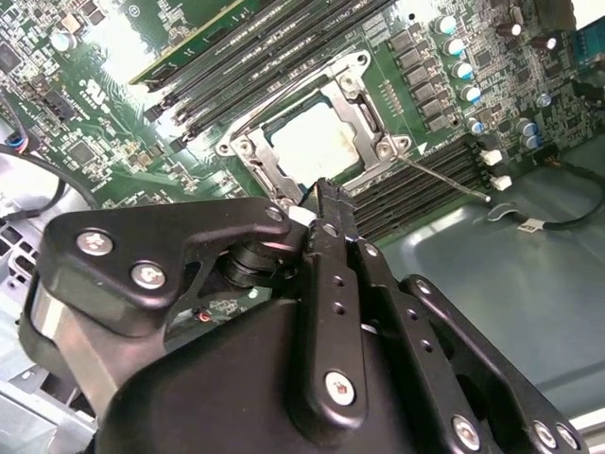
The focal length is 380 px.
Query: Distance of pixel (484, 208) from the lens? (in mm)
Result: 247
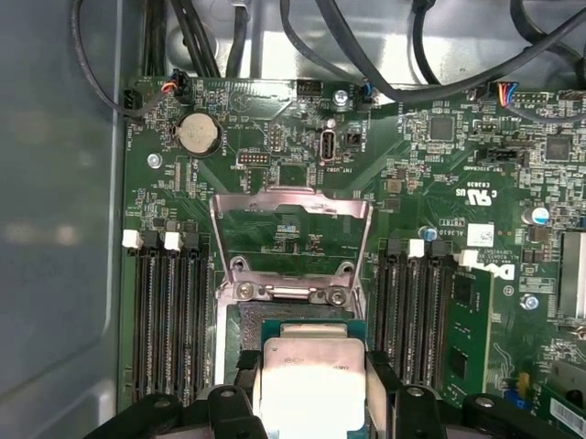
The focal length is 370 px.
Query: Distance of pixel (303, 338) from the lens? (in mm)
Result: 153
